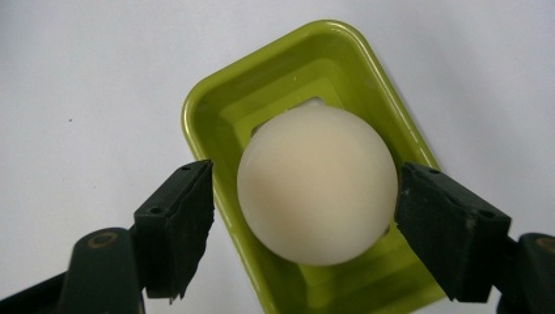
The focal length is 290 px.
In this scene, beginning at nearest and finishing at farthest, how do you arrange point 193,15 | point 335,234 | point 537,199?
point 335,234 → point 537,199 → point 193,15

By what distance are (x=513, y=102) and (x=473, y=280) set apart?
123 millimetres

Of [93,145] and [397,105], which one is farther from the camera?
[93,145]

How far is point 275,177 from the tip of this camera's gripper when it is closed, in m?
0.01

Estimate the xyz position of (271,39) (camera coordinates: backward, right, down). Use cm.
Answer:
(-16.5, -0.3, -6.8)

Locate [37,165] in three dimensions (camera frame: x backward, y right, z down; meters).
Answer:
(-0.178, -0.151, 0.006)

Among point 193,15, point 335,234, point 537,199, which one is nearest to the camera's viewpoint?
point 335,234

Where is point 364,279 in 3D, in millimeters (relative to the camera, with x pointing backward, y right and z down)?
(-134, 41, 58)

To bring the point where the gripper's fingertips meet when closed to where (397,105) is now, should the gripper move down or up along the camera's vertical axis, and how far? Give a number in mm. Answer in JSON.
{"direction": "up", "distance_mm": 28}

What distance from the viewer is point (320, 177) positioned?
0.363 feet

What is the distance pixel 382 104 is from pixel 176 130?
11.5cm

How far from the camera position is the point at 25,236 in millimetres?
175

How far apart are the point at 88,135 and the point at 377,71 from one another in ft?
0.56

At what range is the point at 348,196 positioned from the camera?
108 mm

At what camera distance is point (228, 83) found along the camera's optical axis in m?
0.13

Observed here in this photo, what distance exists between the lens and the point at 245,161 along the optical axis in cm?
11.9

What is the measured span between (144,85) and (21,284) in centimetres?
14.3

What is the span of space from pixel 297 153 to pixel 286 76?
0.05m

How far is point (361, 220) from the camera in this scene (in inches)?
4.22

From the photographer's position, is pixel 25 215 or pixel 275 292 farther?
pixel 25 215

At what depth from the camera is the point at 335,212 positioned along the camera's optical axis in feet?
0.36

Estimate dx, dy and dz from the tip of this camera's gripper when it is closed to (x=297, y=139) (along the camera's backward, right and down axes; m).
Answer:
(-0.001, -0.001, -0.013)

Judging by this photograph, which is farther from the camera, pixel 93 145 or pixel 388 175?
pixel 93 145

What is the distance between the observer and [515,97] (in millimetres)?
146

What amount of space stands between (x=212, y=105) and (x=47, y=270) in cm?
14.6

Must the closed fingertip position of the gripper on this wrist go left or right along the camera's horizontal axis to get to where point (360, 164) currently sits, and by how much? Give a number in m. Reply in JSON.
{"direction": "right", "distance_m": 0.023}

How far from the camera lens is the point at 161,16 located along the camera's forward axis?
0.18 m
